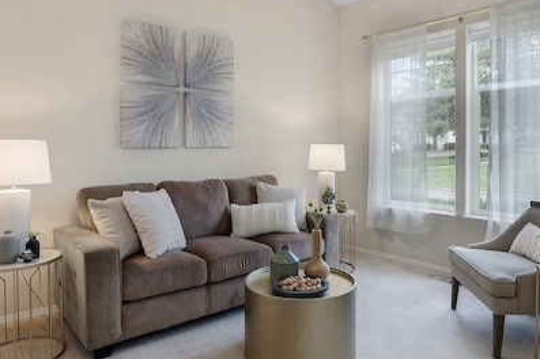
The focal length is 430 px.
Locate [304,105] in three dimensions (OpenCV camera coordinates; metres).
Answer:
(0.39, -0.84, 4.76)

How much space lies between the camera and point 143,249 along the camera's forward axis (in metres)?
3.00

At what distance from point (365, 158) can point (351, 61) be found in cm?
114

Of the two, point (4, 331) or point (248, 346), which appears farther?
point (4, 331)

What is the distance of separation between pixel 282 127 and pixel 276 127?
78 mm

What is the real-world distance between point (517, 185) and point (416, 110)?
1177 millimetres

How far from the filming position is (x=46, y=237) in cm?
321

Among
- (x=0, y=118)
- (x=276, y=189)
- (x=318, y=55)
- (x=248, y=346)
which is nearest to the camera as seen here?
(x=248, y=346)

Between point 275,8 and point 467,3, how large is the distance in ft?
6.18

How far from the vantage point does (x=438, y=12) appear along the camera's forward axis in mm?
4021

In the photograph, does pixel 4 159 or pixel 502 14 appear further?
pixel 502 14

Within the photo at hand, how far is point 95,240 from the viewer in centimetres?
269

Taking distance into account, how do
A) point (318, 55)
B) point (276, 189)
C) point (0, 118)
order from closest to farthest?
point (0, 118) → point (276, 189) → point (318, 55)

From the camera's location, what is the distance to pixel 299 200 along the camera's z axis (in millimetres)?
3901

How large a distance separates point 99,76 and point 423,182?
3.05 meters

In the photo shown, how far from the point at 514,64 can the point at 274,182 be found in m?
2.36

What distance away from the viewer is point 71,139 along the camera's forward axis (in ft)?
10.7

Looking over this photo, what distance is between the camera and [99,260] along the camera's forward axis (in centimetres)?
250

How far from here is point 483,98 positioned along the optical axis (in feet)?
12.6

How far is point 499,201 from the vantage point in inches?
140

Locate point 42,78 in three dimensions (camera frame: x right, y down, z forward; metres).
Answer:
(-1.60, -0.73, 3.11)

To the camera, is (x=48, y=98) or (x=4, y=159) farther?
(x=48, y=98)

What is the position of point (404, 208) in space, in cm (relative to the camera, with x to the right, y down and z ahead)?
(138, 29, 434)
